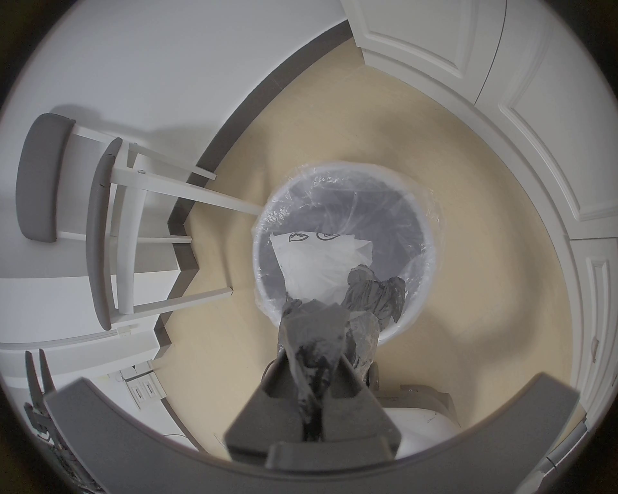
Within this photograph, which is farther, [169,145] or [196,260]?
[196,260]

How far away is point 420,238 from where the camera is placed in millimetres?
155

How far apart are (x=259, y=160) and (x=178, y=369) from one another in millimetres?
1584

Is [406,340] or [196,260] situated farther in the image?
[196,260]

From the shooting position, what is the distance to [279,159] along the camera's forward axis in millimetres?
511

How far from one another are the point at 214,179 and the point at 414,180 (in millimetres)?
758

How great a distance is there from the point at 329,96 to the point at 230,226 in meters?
0.590

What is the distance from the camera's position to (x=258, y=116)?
0.560 metres

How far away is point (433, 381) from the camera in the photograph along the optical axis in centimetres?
31.3

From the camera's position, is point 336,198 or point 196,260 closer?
point 336,198

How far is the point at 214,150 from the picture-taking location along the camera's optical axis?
1.888 feet

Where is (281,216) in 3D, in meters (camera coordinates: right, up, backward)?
(-0.039, 0.046, -0.235)

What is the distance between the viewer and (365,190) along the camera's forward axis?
188 mm

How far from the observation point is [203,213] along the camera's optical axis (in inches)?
26.82

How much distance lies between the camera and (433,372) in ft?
1.039

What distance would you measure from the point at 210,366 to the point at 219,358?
15.9 centimetres

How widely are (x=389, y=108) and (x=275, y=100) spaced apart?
44.9cm

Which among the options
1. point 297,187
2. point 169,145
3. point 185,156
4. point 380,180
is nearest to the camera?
point 380,180

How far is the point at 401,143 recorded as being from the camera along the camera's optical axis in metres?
0.360

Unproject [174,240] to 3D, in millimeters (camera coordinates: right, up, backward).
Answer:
(-622, 37, -641)

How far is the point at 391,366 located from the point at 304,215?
454 millimetres

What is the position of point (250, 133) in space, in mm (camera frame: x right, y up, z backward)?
(-235, 465, -573)

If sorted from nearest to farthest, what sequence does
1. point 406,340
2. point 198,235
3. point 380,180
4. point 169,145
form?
point 380,180 → point 406,340 → point 169,145 → point 198,235
